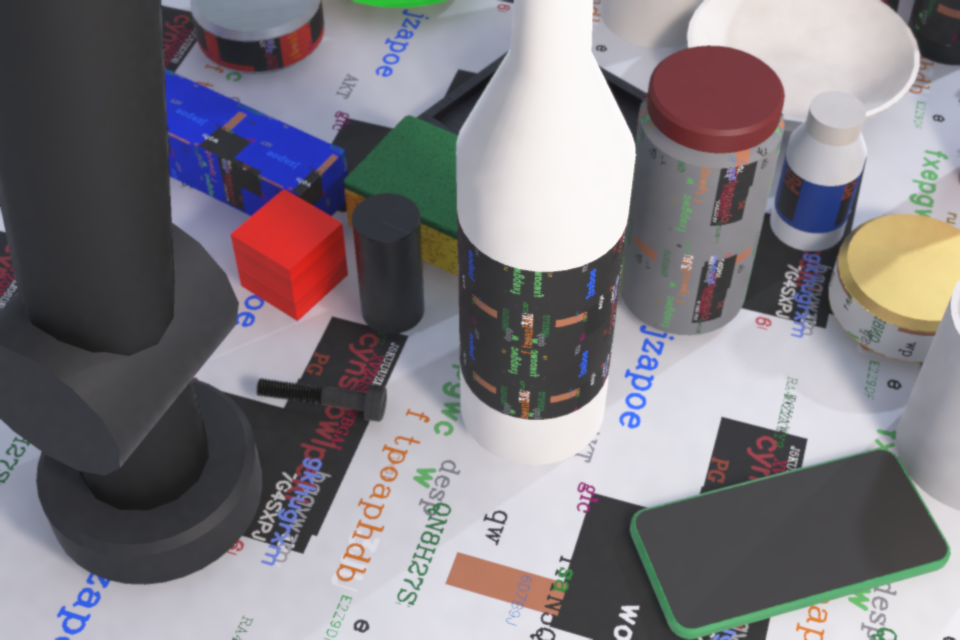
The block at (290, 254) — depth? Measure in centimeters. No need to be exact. 73 centimetres
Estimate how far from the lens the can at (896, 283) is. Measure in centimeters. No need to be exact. 73 centimetres
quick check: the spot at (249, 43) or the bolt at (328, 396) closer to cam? The bolt at (328, 396)
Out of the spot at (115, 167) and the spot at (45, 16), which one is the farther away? The spot at (115, 167)
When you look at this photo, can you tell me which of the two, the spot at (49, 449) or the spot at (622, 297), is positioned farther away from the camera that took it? The spot at (622, 297)
